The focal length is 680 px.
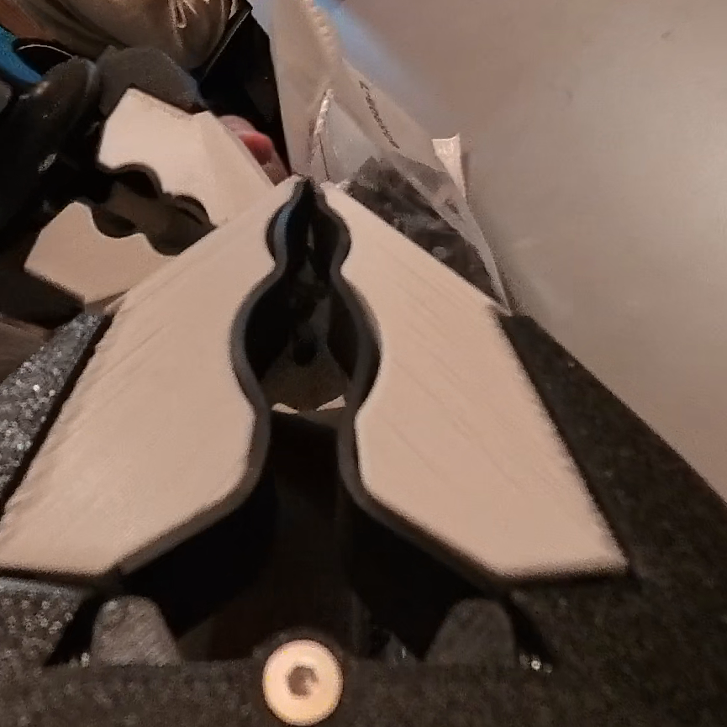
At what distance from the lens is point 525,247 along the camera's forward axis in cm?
23.5

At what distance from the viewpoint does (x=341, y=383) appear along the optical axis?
218mm

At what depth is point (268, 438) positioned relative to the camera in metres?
0.08

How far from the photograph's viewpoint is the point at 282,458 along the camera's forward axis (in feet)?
0.81

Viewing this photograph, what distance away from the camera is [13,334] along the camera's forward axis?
0.31 m

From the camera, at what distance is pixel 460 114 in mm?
302

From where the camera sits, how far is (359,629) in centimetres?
21.3

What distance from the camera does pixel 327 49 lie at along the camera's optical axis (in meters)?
0.15

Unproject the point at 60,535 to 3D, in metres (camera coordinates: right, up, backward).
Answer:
(-0.030, -0.016, -0.068)

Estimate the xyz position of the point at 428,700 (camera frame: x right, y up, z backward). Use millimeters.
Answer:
(4, -24, -57)

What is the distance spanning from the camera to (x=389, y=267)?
0.10 metres
